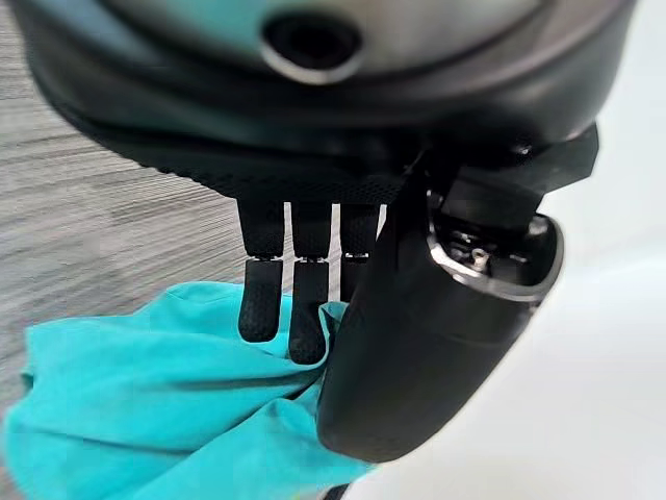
pixel column 76, row 370 camera distance: 0.175 m
pixel column 45, row 302 behind pixel column 176, row 31 (depth): 0.454 m
less depth (pixel column 261, row 206 vs pixel column 518, row 140): pixel column 518, row 140
est. distance pixel column 464, row 348 to pixel column 467, row 243: 0.023 m
